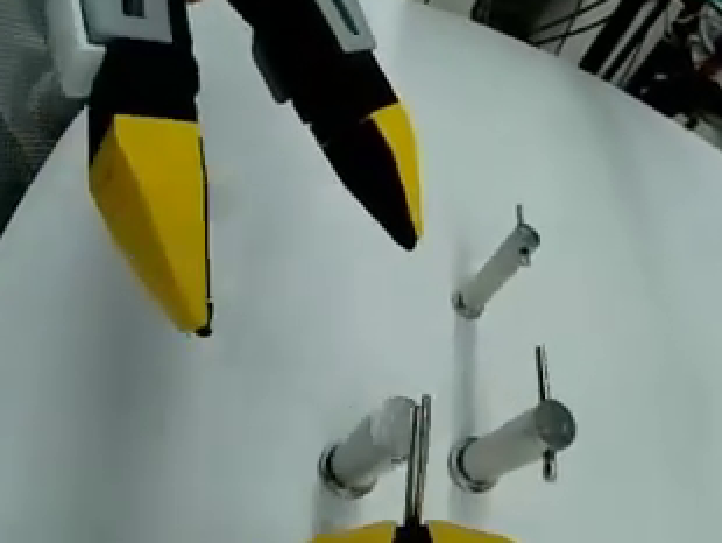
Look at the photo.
is pixel <418, 539> further away than 5 cm from cam
Reply YES or NO. YES
What is the distance between the camera and pixel <52, 154> in centimetres? A rough figure will do. I'd estimate 24 cm.
What's the camera's distance to pixel <87, 518> in centimetres? A rough figure will do. Estimated at 15 cm.
i need the depth for pixel <432, 196>
(in centimetres) A rough figure will do. Roughly 30 cm.
Tell me how far into the scene pixel <564, 33> sits, measured from the camera. (in centimetres) A rough figure will do. Roughly 183 cm from the viewpoint.
whats closer to the camera pixel <334, 355> or pixel <625, 1> Pixel <334, 355>, it seems.
